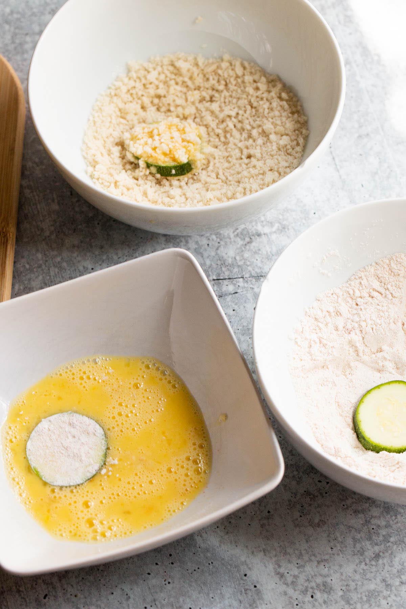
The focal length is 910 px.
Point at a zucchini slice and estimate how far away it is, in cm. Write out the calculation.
Position in the image: (66, 449)
Opposite edges: (27, 458), (106, 439)
Size in the image = √((106 − 27)² + (458 − 439)²) = 81 px
Physical size ≈ 4.8 cm
Depth = focal length × physical size ÷ size in the image = 910 × 4.8 ÷ 81 = 53.9 cm
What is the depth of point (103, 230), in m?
0.625
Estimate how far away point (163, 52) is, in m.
0.663
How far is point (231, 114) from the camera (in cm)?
62.9
